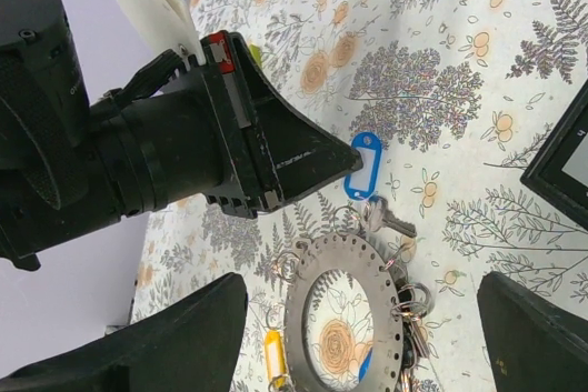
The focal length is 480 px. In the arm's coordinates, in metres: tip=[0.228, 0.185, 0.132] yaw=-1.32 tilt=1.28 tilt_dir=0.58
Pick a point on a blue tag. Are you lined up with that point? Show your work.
Blue tag: pixel (361, 180)
Spot straight below the gripper: (561, 306)
Offset right in the image ~ -0.136 m
Offset up in the image ~ 0.100 m
Image right, in the arm's axes = (cos(yaw), sin(yaw)) = (cos(-1.32), sin(-1.32)) = (0.248, -0.969)
Image up, in the arm's axes = (-sin(yaw), cos(yaw)) = (0.969, 0.248)
Move = offset right * image right + offset up * image up = -0.136 * (0.248, -0.969) + 0.100 * (0.969, 0.248) = (0.063, 0.157) m
Target = tip + move = (0.228, 0.185) + (0.063, 0.157) = (0.291, 0.342) m
Length of the move = sqrt(0.063**2 + 0.157**2) = 0.169 m
Lined up (within 0.02 m)? 0.169 >= 0.02, so no
